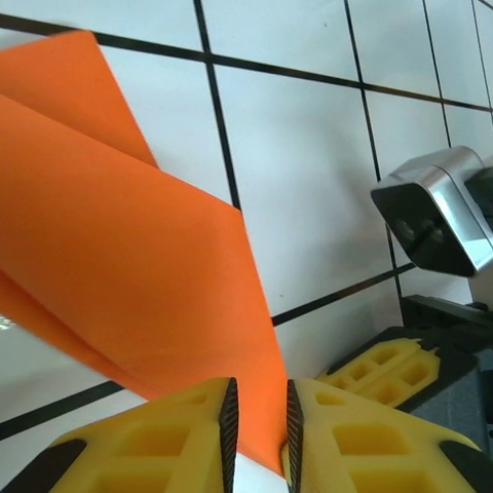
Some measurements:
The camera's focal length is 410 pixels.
In order to align with the paper located at (115, 257), should the arm translate left or right?
Left.

Would the gripper still be short of the paper located at (115, 257) after advancing 0.05 meters in the direction it points?
No.

